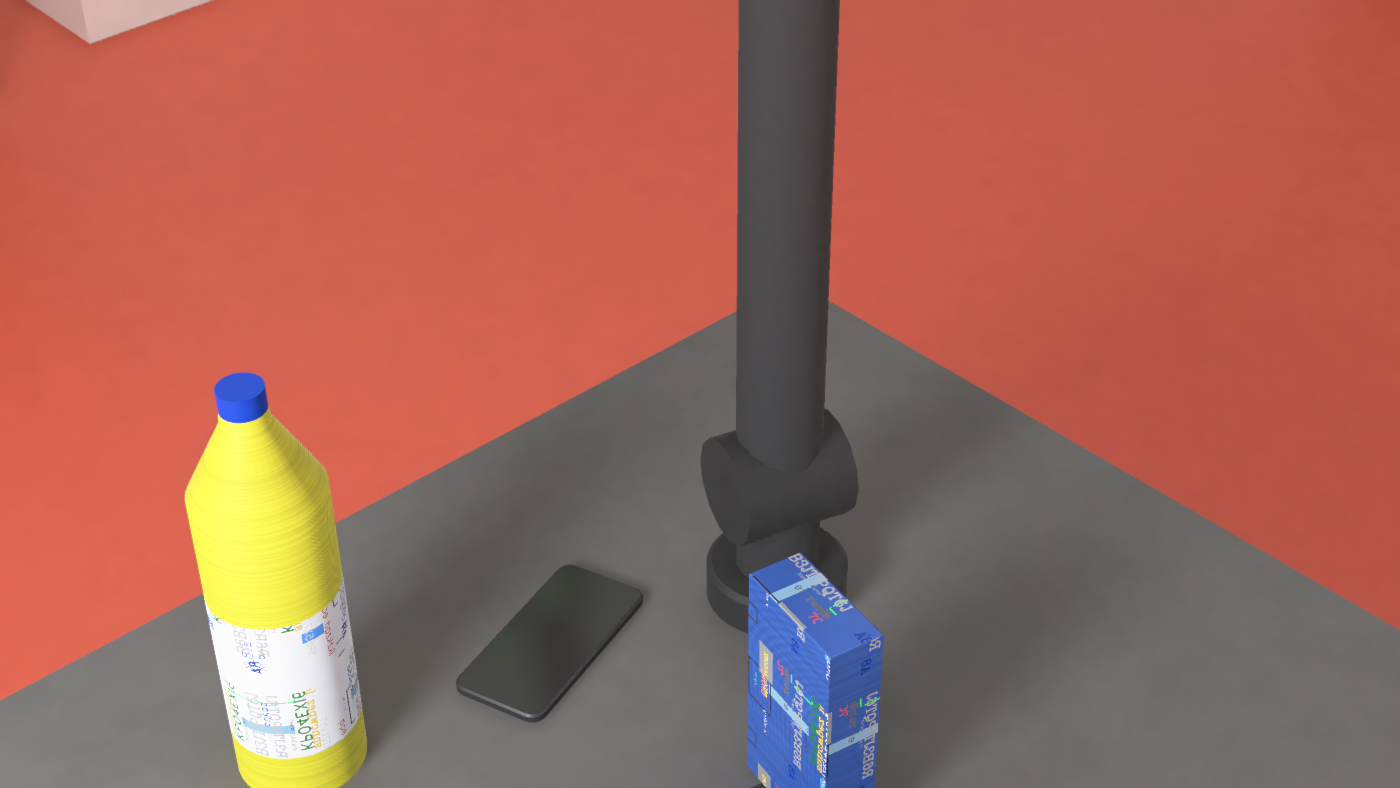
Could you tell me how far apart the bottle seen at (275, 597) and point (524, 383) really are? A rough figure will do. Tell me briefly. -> Around 1.5 m.
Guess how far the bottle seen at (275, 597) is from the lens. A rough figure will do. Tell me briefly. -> Close to 1.3 m.
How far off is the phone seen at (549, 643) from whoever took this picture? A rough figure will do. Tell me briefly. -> I'd estimate 1.5 m.
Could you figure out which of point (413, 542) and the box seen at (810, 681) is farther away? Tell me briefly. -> I think point (413, 542).
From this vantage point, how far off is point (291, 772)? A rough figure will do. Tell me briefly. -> Approximately 1.4 m.
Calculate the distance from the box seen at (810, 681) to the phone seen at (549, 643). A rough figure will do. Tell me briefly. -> approx 0.3 m
